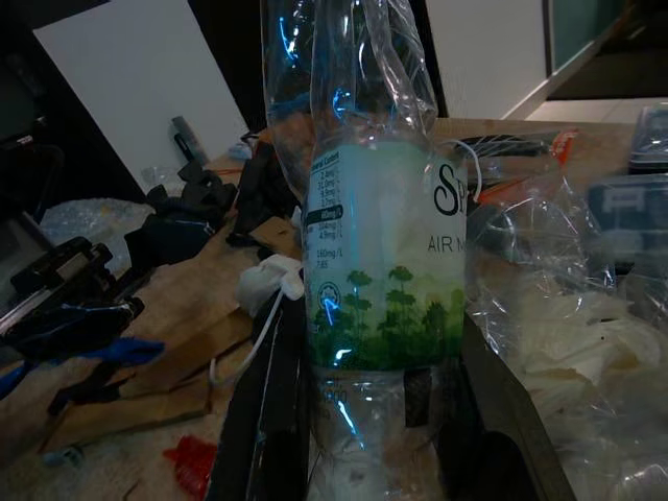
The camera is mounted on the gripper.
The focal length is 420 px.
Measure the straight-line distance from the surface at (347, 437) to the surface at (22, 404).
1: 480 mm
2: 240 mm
1

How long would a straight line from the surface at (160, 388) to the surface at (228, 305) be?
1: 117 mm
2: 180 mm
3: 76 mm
1

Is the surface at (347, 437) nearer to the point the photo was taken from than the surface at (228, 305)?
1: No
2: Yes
2

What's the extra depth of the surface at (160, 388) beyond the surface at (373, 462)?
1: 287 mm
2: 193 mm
1

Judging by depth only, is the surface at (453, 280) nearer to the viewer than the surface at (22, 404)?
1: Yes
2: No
1

